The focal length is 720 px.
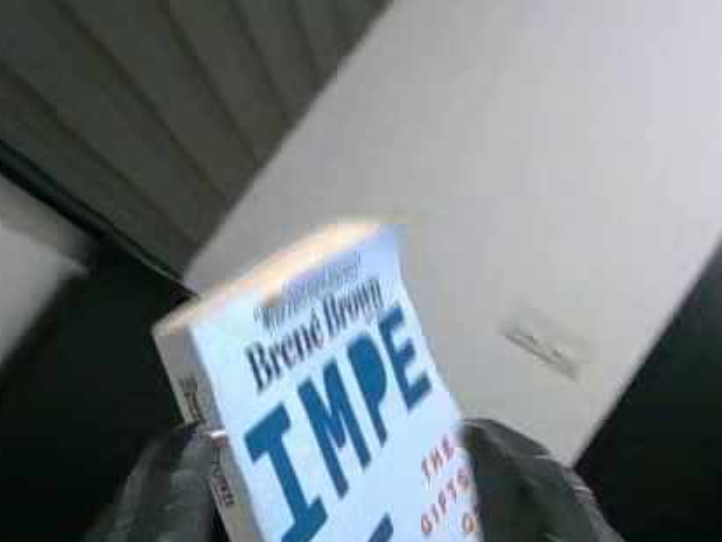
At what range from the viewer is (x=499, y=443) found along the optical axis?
0.342ft

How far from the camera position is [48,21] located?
870 mm

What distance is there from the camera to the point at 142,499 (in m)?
0.083

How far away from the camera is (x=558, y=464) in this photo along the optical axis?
3.82 inches

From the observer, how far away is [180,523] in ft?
0.264

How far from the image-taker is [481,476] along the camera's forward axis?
0.106 m

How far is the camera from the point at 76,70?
3.095 ft

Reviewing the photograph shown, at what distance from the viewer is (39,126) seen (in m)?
0.937
